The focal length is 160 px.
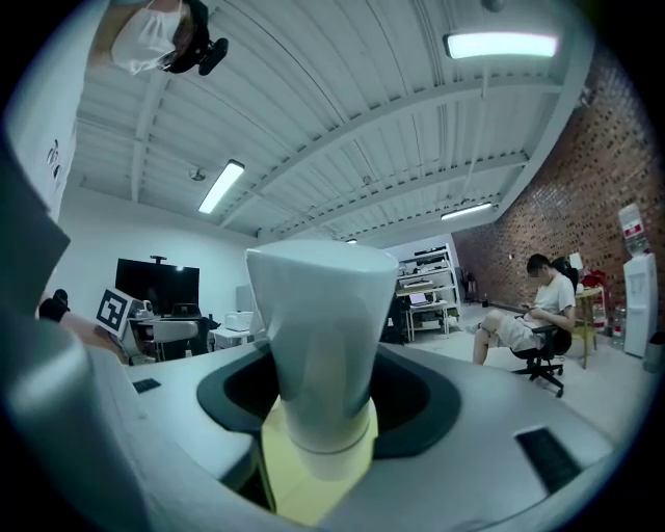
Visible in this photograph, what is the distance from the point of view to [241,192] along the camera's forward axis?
91.47 inches

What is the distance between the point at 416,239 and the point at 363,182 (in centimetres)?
263.2

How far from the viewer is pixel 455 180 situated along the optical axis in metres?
2.010

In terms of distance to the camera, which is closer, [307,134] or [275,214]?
[307,134]

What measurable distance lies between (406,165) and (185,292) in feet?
12.636

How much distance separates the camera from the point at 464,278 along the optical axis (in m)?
5.943

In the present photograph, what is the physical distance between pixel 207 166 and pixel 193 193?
2.413 feet

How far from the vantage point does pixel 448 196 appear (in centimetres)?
281.1

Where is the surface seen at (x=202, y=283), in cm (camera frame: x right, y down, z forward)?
(-231.0, 36.7, 245.5)

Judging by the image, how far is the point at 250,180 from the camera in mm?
2101

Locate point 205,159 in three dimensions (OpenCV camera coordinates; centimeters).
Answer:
(-160.0, -137.0, 153.0)

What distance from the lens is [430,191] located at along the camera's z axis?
2666mm

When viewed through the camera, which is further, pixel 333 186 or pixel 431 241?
pixel 431 241

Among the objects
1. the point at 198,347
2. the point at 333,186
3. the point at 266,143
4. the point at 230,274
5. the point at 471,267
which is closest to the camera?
the point at 198,347

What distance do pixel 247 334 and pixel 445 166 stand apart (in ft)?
12.816

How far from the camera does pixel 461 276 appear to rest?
641.1 cm

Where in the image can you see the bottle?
[632,229]

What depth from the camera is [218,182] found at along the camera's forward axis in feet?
4.927
